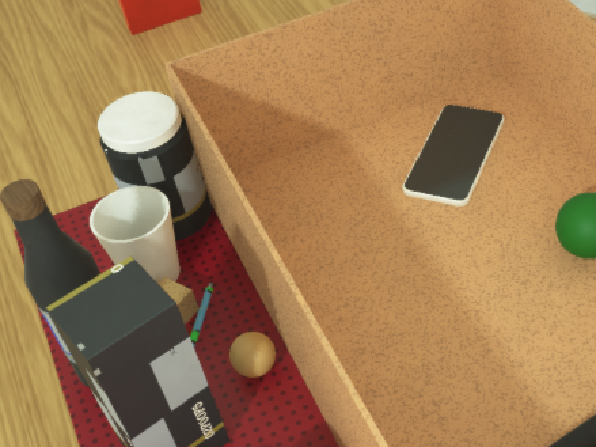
<question>Pick the farther one: the phone at (x=454, y=155) or the ball at (x=589, y=226).</question>
<answer>phone</answer>
<question>Please report the distance between the lens and the spot at (x=498, y=44). Give it in m. Number only.</question>
<answer>1.083</answer>
<question>Estimate how far from the lens the spot at (x=50, y=76) is. Give it in m. Number only.</question>
<answer>2.513</answer>
